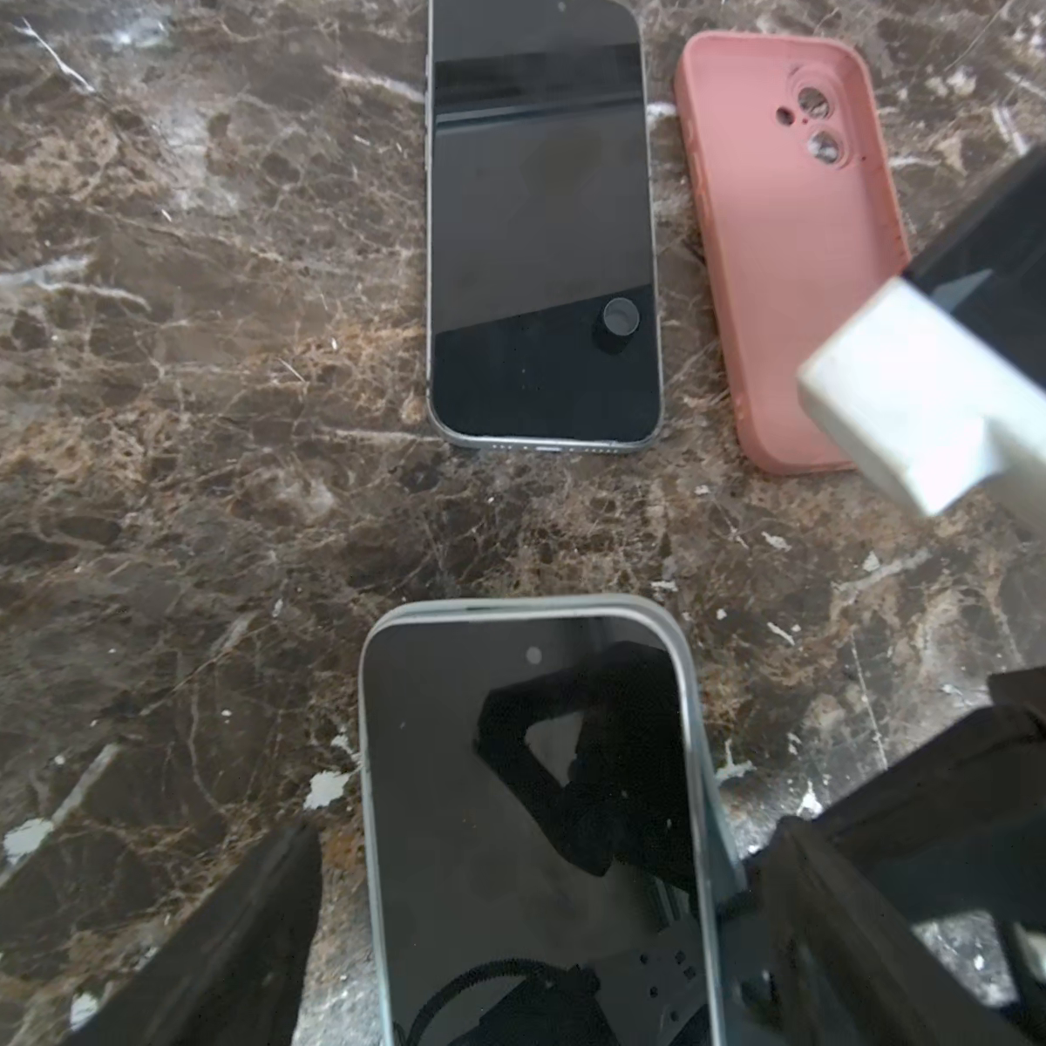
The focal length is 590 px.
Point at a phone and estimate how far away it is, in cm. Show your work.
Pixel: (542, 324)
Endpoints: (428, 225), (651, 225)
Size in pixels = 651 − 428 = 223 px
Physical size ≈ 7.1 cm
Distance from the camera = focal length × physical size ÷ size in pixels = 590 × 7.1 ÷ 223 = 18.8 cm
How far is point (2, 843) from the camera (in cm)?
13.0
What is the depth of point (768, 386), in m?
0.194
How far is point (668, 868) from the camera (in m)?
0.111
